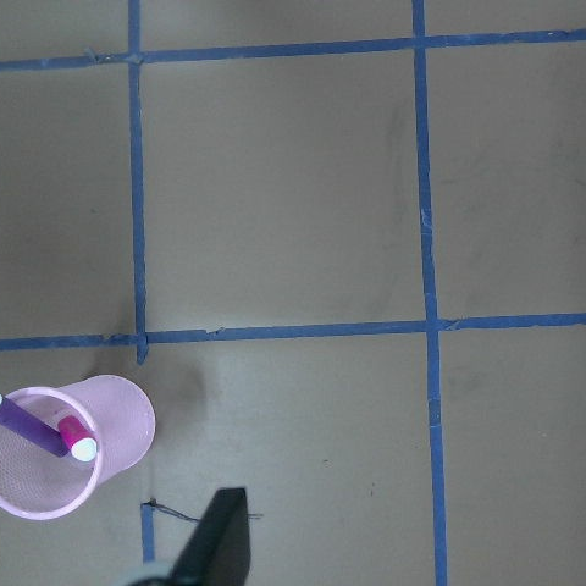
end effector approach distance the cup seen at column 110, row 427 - 23 centimetres
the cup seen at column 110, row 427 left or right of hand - Left
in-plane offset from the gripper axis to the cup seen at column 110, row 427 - 20 centimetres left, 6 centimetres down
